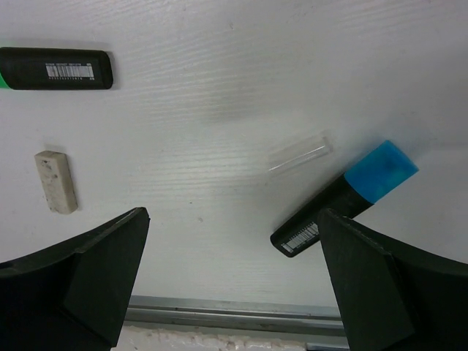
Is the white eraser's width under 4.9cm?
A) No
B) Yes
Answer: B)
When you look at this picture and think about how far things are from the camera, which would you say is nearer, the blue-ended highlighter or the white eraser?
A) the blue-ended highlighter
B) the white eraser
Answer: A)
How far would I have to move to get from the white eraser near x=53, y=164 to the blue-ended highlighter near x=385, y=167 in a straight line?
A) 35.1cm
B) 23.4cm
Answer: B)
